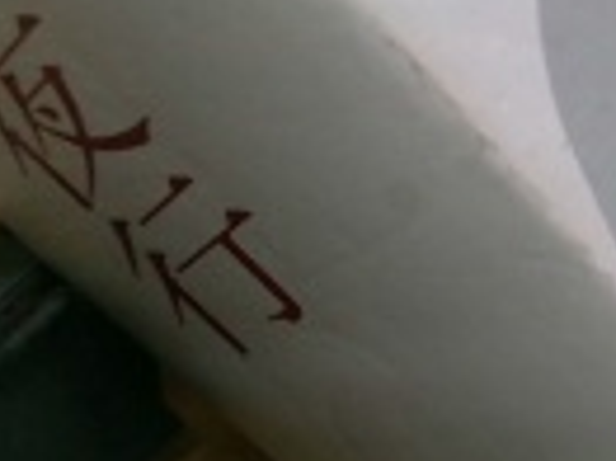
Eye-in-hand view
Give a pixel on a book, and its distance along the optical axis in millimeters. 472,72, 57 mm
